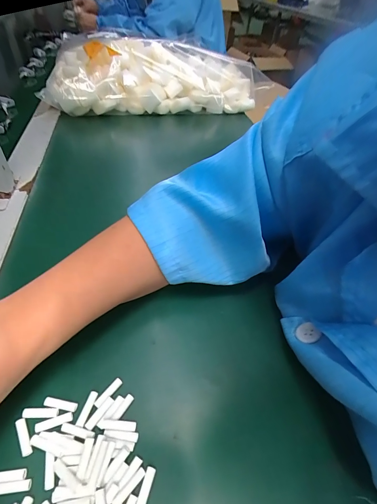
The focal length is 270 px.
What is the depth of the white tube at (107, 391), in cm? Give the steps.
Edge pixels: (120, 380), (95, 406)
Physical size ≈ 2.7 cm
Apparent size = √((120 − 95)² + (406 − 380)²) = 36 px
Depth = focal length × physical size / apparent size = 270 × 2.7 / 36 = 20.2 cm
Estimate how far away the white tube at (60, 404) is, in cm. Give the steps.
Edge pixels: (44, 400), (77, 408)
Physical size ≈ 2.4 cm
Apparent size = √((77 − 44)² + (408 − 400)²) = 34 px
Depth = focal length × physical size / apparent size = 270 × 2.4 / 34 = 19.1 cm
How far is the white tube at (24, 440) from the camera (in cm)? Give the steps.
Edge pixels: (19, 418), (27, 456)
Physical size ≈ 2.5 cm
Apparent size = √((27 − 19)² + (456 − 418)²) = 39 px
Depth = focal length × physical size / apparent size = 270 × 2.5 / 39 = 17.3 cm
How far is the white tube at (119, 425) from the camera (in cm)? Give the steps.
Edge pixels: (97, 423), (136, 426)
Physical size ≈ 2.6 cm
Apparent size = √((136 − 97)² + (426 − 423)²) = 39 px
Depth = focal length × physical size / apparent size = 270 × 2.6 / 39 = 18.0 cm
